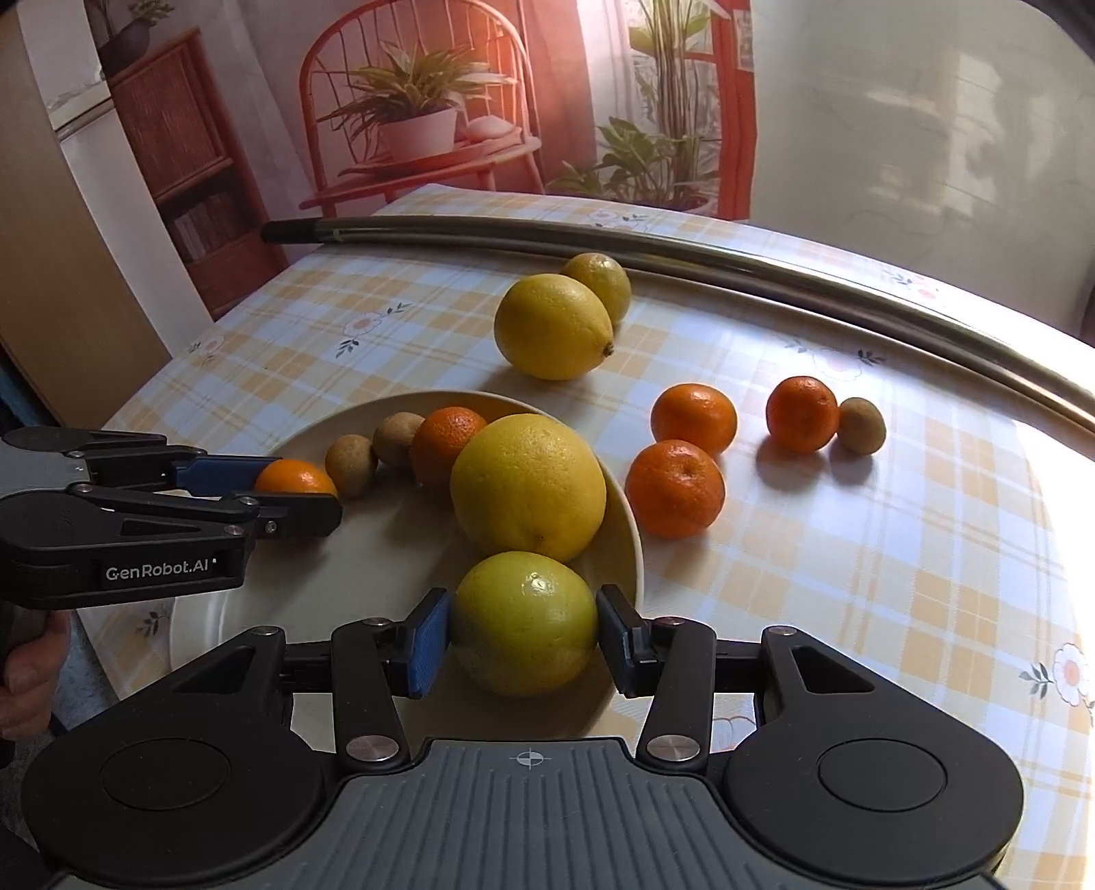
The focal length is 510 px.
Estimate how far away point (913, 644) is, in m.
0.15
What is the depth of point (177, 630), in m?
0.17
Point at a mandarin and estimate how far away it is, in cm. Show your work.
Pixel: (675, 486)
Edge pixels: (656, 443), (694, 534)
Size in pixels = sqrt((694 - 656)^2 + (534 - 443)^2) = 99 px
Actual size: about 3.8 cm
Distance = focal length * actual size / size in pixels = 510 * 3.8 / 99 = 19.6 cm
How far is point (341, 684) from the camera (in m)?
0.07
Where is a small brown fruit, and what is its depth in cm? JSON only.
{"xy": [861, 430], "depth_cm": 19.9}
